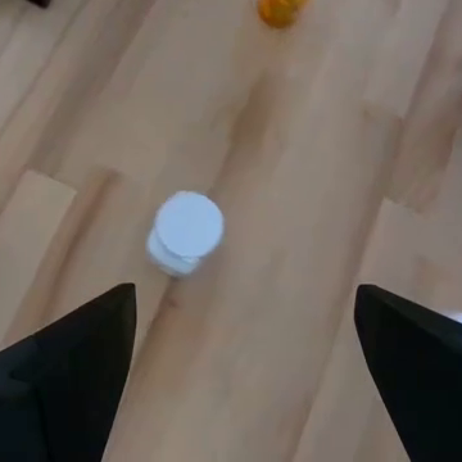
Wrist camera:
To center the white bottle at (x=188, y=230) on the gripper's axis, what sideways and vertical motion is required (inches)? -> Left 1.0 in, down 1.0 in.
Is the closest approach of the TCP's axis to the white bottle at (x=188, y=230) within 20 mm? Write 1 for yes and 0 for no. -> 0
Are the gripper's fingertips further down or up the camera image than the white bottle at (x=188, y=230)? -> Down.
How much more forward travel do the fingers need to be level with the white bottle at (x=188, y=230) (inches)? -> About 5.2 in.
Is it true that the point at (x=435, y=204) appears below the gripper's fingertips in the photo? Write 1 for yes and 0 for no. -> 0.
